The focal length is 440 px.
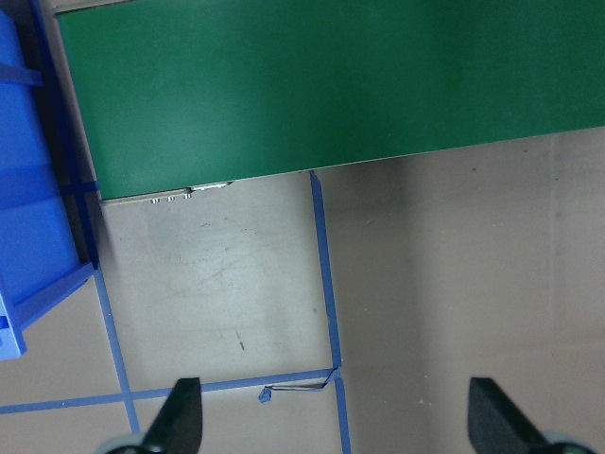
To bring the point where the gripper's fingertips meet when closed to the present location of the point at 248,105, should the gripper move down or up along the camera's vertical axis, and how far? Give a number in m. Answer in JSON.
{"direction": "up", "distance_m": 0.157}

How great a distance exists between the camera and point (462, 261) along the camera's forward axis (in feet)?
1.51

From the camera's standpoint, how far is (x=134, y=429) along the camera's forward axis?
50.1 centimetres

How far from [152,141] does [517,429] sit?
331 millimetres

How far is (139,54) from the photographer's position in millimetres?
346

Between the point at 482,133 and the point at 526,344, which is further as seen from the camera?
the point at 526,344

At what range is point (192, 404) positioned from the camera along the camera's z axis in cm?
13.3

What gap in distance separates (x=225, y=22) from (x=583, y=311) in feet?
1.52

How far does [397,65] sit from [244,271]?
250 millimetres

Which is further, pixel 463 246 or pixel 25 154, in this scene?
pixel 463 246

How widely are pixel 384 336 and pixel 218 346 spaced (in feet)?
0.60

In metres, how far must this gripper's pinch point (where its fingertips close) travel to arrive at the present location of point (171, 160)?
0.26

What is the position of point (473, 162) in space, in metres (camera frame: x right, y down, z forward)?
(0.166, -0.064, 0.437)

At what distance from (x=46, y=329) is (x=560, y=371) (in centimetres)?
57.0

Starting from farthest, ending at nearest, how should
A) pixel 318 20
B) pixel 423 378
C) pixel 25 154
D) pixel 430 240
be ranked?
pixel 423 378 → pixel 430 240 → pixel 25 154 → pixel 318 20

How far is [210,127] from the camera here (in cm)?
35.9

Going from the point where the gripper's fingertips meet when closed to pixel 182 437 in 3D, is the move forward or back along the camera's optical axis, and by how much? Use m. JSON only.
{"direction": "back", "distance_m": 0.037}

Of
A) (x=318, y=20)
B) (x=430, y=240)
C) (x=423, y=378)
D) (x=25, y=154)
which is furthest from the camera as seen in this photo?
(x=423, y=378)

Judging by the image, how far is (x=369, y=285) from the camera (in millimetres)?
465

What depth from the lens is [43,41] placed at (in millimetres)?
406

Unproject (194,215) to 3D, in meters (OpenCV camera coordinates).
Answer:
(-0.115, -0.011, 0.446)

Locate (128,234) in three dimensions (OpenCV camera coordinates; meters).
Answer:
(-0.184, 0.008, 0.450)

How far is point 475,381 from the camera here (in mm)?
141

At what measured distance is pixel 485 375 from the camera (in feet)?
1.61

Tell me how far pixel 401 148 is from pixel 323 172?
0.10 meters

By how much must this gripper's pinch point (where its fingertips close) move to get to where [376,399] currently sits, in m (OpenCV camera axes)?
(0.068, 0.138, 0.335)
